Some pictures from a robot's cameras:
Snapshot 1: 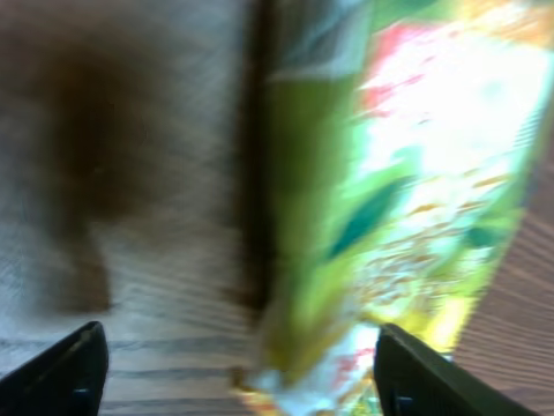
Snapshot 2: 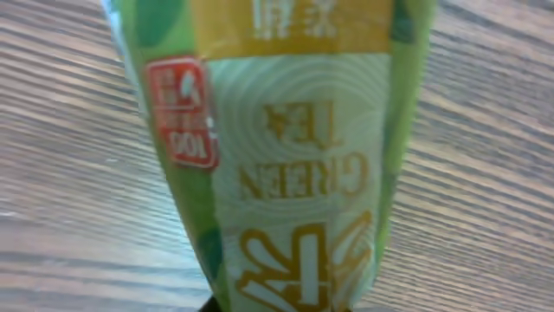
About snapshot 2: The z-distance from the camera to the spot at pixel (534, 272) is 4.6 inches.
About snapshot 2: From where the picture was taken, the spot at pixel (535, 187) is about 4.1 inches away.
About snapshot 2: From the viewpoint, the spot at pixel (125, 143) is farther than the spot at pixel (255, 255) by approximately 1.7 inches.
